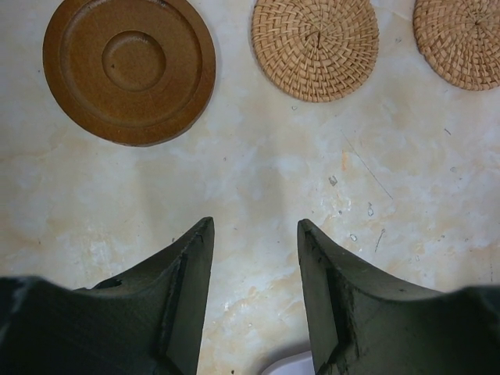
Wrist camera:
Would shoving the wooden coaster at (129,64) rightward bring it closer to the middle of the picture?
Yes
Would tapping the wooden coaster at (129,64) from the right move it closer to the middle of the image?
No
